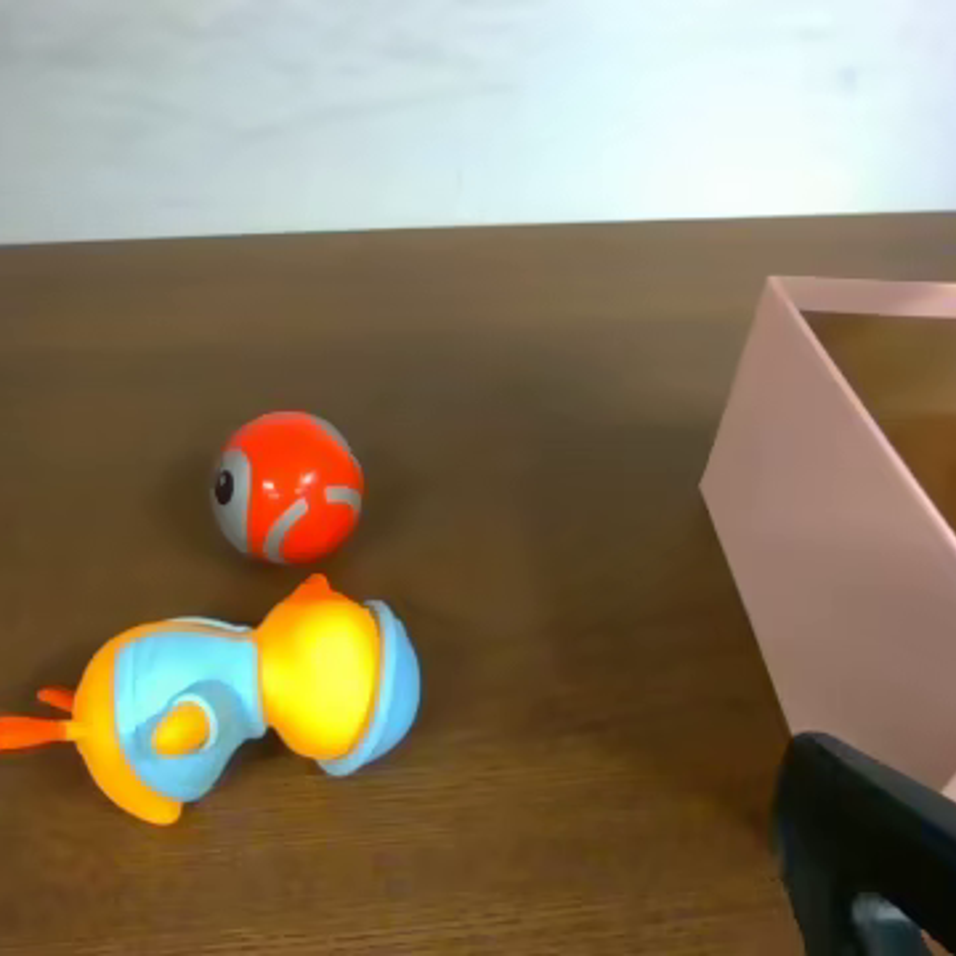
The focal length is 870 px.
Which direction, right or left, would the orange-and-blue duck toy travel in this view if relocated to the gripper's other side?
right

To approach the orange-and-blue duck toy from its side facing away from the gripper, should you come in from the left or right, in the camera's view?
left

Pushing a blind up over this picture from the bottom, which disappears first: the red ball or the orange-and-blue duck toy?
the orange-and-blue duck toy

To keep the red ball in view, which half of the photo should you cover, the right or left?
right

